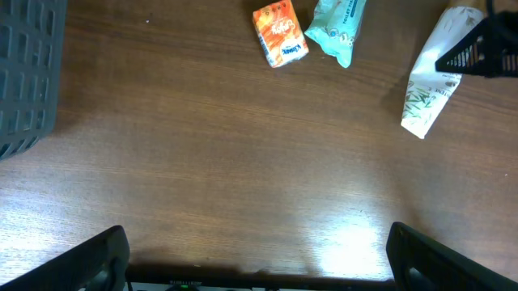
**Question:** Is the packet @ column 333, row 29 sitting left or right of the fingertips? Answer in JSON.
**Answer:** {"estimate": "right"}

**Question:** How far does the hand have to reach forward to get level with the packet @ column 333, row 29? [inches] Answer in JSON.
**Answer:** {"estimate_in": 11.7}

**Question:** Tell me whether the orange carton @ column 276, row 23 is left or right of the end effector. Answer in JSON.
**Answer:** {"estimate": "right"}

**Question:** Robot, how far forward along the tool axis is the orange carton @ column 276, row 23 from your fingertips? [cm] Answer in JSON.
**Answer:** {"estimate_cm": 30.5}

